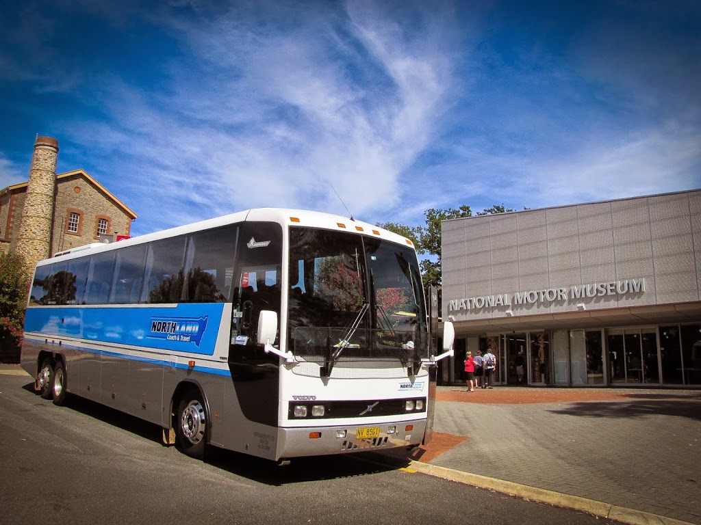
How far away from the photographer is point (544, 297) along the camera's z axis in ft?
86.1

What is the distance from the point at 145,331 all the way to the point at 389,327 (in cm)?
421

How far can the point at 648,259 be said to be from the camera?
918 inches

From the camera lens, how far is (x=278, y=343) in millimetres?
6043

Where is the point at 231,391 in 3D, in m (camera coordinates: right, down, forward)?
(-1.46, 1.58, 6.70)

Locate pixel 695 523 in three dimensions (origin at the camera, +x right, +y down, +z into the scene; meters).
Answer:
(3.21, 2.43, 5.10)

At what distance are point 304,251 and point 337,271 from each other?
0.48m

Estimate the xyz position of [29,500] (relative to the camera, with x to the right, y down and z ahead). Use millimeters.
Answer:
(-3083, 2286, 5273)

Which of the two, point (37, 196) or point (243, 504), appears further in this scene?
point (37, 196)

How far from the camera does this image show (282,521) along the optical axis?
497 cm

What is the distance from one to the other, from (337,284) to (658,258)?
20989 millimetres

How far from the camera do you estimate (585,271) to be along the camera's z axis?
82.4 ft

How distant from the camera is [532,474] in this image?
6984 mm

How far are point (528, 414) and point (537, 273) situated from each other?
15.3 meters

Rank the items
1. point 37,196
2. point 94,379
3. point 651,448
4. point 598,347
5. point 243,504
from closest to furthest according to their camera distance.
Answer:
point 243,504 < point 651,448 < point 94,379 < point 598,347 < point 37,196

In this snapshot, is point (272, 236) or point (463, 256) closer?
point (272, 236)

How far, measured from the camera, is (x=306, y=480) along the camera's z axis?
6.64m

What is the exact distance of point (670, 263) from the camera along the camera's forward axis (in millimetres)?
22734

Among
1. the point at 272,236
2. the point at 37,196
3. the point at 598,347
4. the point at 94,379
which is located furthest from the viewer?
the point at 37,196

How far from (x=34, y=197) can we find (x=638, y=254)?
41.1 meters

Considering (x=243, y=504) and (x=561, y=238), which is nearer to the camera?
(x=243, y=504)

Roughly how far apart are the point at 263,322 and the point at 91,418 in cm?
683

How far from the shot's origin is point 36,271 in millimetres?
14133
